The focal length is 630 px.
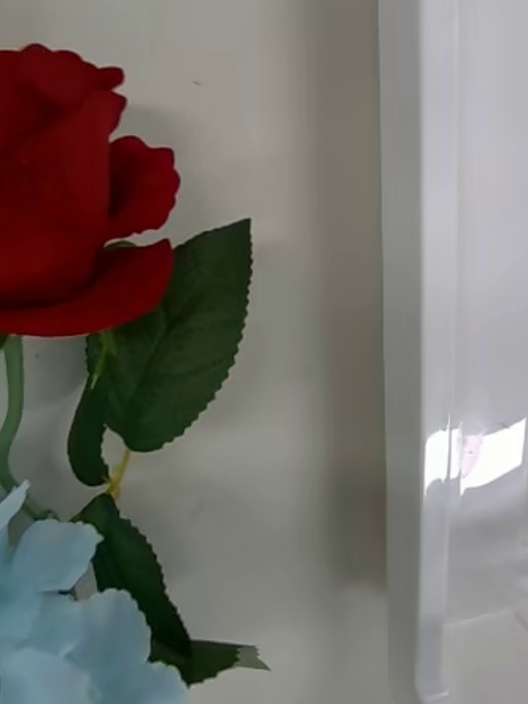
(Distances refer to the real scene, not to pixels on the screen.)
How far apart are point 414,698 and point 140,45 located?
264 mm

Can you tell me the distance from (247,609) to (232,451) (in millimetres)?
76

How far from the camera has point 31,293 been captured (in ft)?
0.519

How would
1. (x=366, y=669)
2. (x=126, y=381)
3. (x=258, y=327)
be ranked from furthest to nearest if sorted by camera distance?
(x=366, y=669) → (x=258, y=327) → (x=126, y=381)

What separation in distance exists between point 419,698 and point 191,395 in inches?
6.60

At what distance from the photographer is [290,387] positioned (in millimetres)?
242

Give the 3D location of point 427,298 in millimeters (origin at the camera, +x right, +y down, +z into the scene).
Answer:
(51, -17, 198)

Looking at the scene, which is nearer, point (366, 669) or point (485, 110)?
point (485, 110)

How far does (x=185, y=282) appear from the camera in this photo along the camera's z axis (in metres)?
0.174

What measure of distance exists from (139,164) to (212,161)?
40 mm

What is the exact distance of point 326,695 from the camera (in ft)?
0.991

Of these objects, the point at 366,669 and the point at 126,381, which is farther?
the point at 366,669

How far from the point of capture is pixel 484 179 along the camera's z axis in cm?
22.8

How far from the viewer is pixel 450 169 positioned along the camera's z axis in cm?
18.5

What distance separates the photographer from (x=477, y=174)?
226 millimetres

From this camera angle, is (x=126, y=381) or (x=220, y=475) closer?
(x=126, y=381)

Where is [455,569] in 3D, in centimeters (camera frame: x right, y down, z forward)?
(8.5, 9.6, 28.6)

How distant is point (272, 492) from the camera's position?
25.6 centimetres

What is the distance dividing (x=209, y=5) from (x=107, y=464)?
0.161 meters

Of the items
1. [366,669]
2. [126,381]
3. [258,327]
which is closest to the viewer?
[126,381]

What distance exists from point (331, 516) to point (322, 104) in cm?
16.4

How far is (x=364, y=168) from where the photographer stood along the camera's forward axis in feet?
0.720

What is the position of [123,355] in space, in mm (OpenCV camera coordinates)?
(-40, 1, 177)
